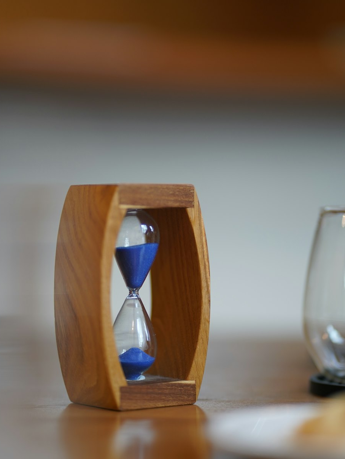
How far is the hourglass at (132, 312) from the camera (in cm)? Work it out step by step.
Edges: (138, 210), (133, 380)
Real span ≈ 9.1 cm
Span in pixels = sqrt((138 - 133)^2 + (380 - 210)^2) = 170 px
Focal length ≈ 1290 px
Depth = focal length * real span / span in pixels = 1290 * 9.1 / 170 = 69.1 cm
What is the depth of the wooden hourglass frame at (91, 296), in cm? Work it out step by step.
Edges: (130, 183), (130, 410)
Real span ≈ 12.1 cm
Span in pixels = 410 - 183 = 227 px
Depth = focal length * real span / span in pixels = 1290 * 12.1 / 227 = 68.8 cm
